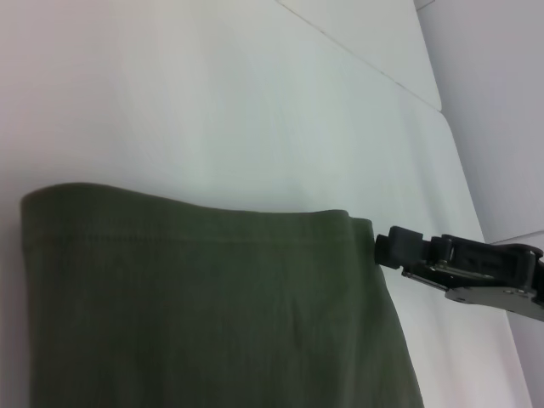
Prompt: Depth of pixel x=31, y=158 from the viewer? I need it in cm. No need to be exact.
Response: 20

Prompt: Estimate the camera's range to pixel x=226, y=122. I need it in cm. No need to be exact.
Response: 31

Prompt: Between pixel x=48, y=256 and pixel x=374, y=76, which is at greater depth?
Response: pixel x=374, y=76

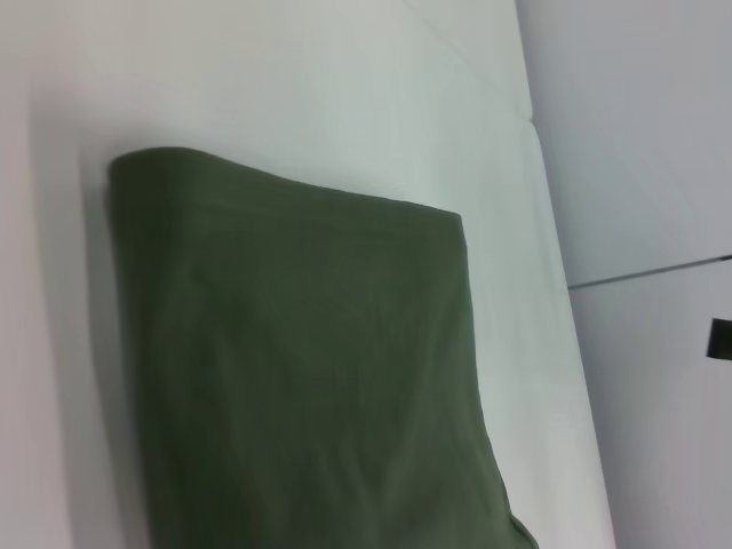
Prompt: Depth of pixel x=562, y=80 from the viewer? I need it in cm. No need to be exact.
Response: 84

Prompt: Estimate the camera's range to pixel x=366, y=468. I need it in cm. No need to be exact.
Response: 28

Prompt: Between pixel x=471, y=407 and pixel x=151, y=319, which is at greater depth?
Response: pixel x=471, y=407

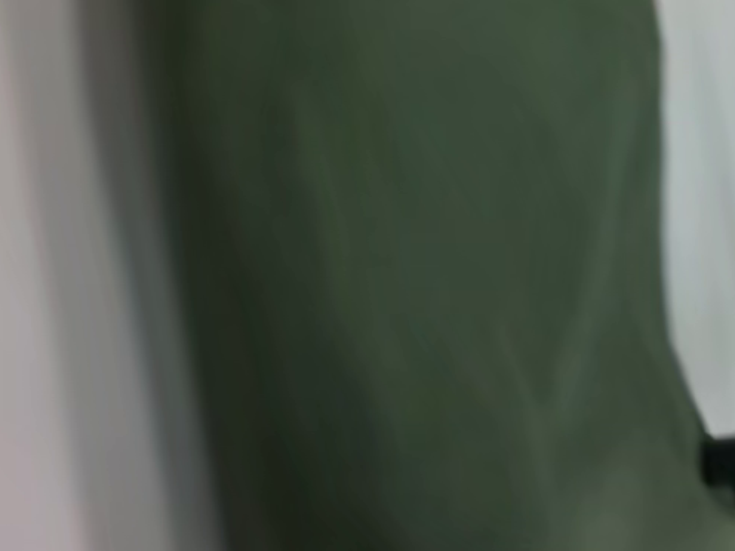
Prompt: Depth of pixel x=154, y=368 from the viewer? I need it in cm. No need to be exact.
Response: 18

Prompt: Estimate the camera's range to pixel x=159, y=256. I need it in cm. No need to be exact.
Response: 18

Prompt: Between pixel x=725, y=86 and pixel x=353, y=406, which is at greater depth?
Response: pixel x=725, y=86

